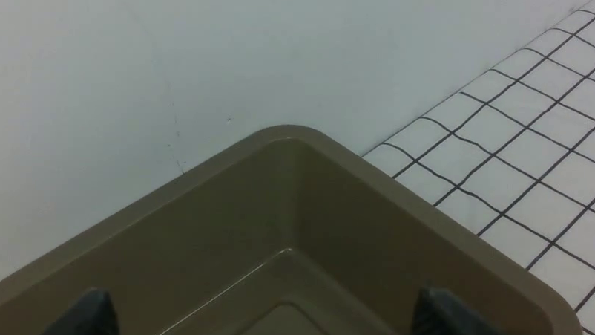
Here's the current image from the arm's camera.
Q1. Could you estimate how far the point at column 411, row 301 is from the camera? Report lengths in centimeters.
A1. Somewhere near 42.9 cm.

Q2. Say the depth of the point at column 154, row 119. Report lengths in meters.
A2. It's roughly 0.390 m from the lens.

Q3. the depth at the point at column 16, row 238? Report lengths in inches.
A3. Depth: 14.1 in.

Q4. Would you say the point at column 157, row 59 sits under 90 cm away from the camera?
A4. yes

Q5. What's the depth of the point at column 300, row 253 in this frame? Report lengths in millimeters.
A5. Depth: 502 mm.

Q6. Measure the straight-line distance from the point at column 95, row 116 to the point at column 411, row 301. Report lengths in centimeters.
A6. Around 22.5 cm.

